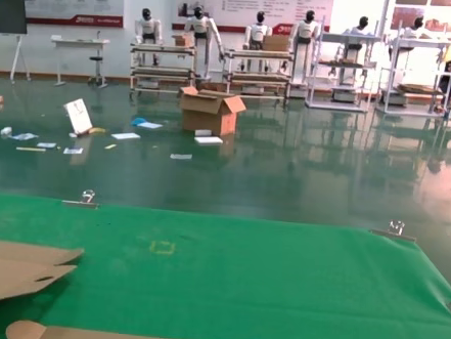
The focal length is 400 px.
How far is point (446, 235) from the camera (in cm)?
257.5
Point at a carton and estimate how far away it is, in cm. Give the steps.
Position in the image: (210, 110)
Endpoints: (180, 107), (236, 117)
Span in pixels = √((236 − 180)² + (117 − 107)²) = 57 px
Actual span ≈ 64.8 cm
Distance from the camera = focal length × actual span ÷ span in pixels = 400 × 64.8 ÷ 57 = 454.7 cm
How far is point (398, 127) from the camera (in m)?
5.15
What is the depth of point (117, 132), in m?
4.37
